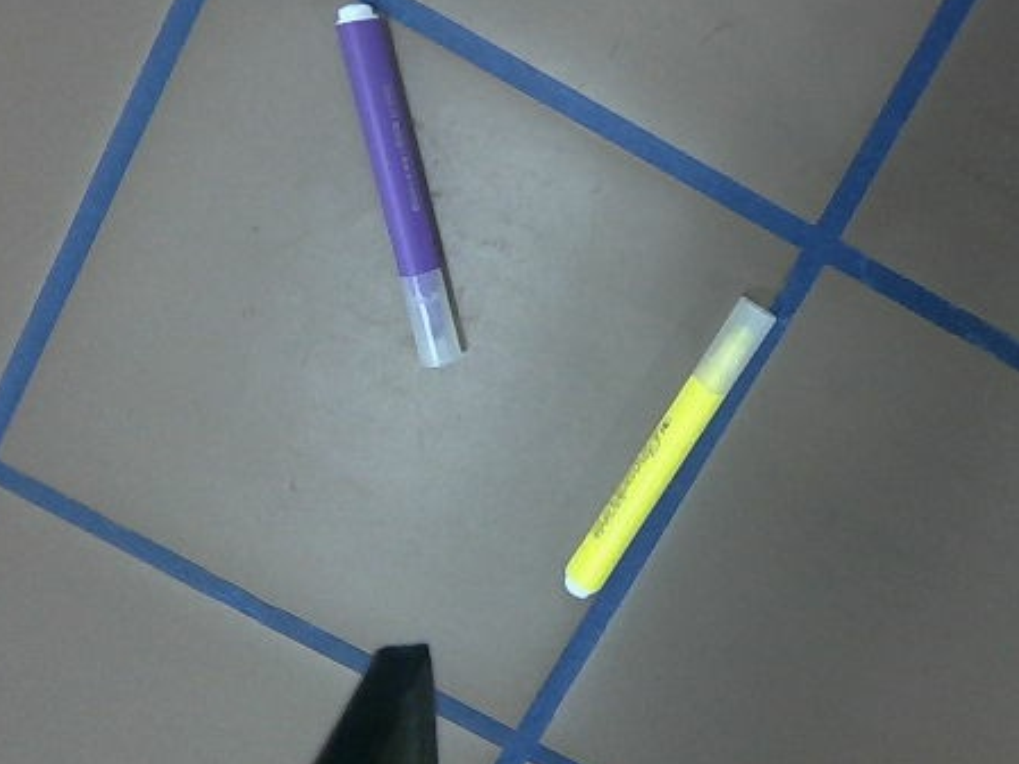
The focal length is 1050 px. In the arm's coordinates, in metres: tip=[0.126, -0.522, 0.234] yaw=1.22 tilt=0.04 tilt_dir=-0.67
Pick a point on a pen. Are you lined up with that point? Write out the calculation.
Pen: at (366, 41)
Spot straight below the gripper: (711, 347)
Gap right in the picture ~ -0.119 m
Gap up in the picture ~ 0.113 m
Picture right, in the arm's axes = (cos(yaw), sin(yaw)) = (cos(1.22), sin(1.22)) = (0.344, 0.939)
Picture up, in the arm's axes = (-sin(yaw), cos(yaw)) = (-0.939, 0.344)
Move = gap right * picture right + gap up * picture up = -0.119 * (0.344, 0.939) + 0.113 * (-0.939, 0.344) = (-0.147, -0.073) m
Goal = tip + move = (0.126, -0.522) + (-0.147, -0.073) = (-0.021, -0.595) m
Distance to move = sqrt((-0.147)**2 + (-0.073)**2) = 0.164 m
Lined up (within 0.02 m)? 0.164 >= 0.02, so no
